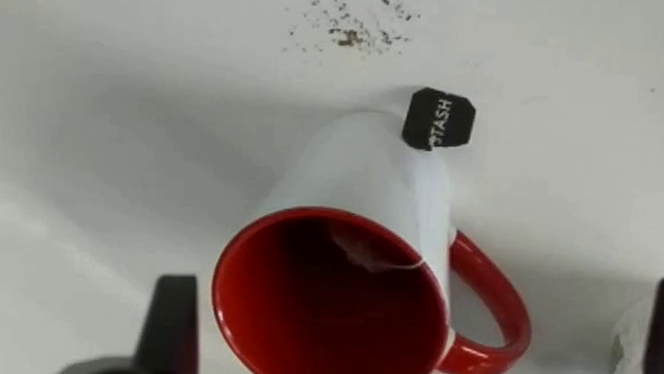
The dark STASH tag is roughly 30 mm across.
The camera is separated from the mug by 346 mm.
